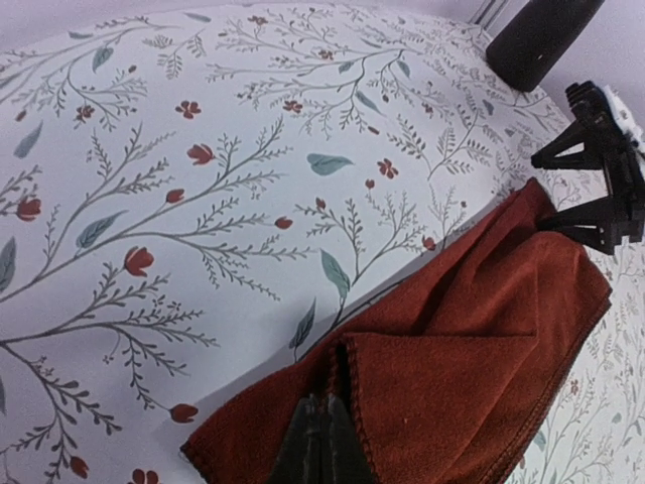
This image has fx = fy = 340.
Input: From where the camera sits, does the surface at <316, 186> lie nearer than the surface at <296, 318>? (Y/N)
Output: N
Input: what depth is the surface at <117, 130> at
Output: ~17.8 cm
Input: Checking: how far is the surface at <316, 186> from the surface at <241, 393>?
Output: ~12.7 cm
